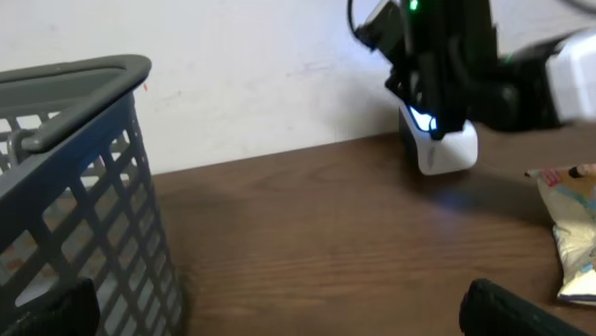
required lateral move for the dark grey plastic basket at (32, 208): left
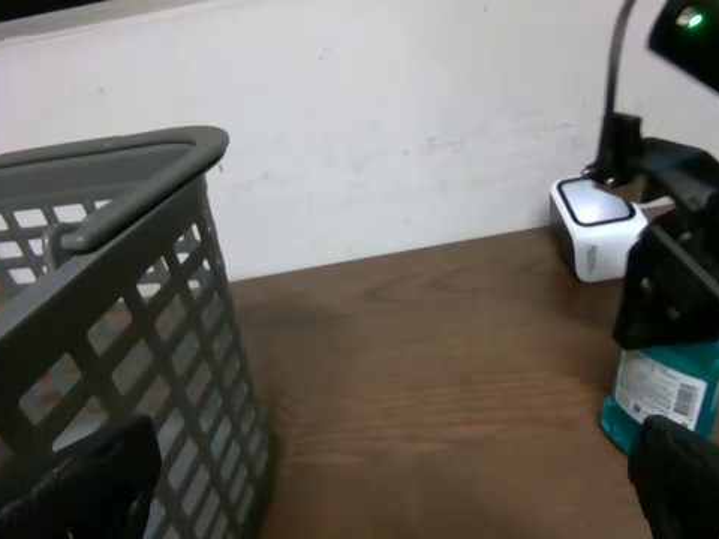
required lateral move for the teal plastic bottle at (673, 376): right
